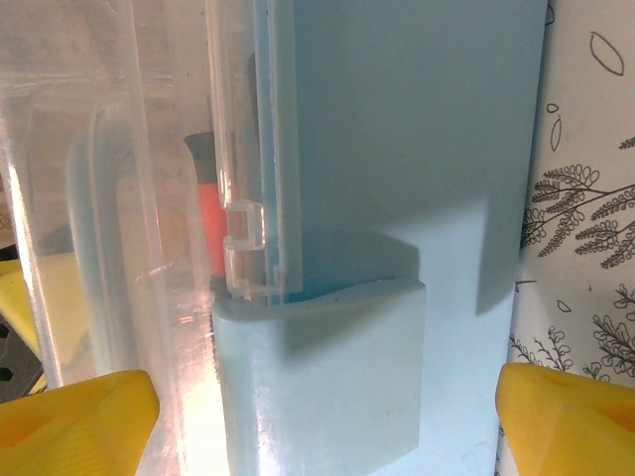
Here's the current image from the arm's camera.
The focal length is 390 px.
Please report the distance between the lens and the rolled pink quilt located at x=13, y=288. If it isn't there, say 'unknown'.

unknown

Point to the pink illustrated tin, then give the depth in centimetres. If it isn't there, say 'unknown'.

unknown

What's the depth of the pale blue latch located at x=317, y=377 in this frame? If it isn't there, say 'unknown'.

8 cm

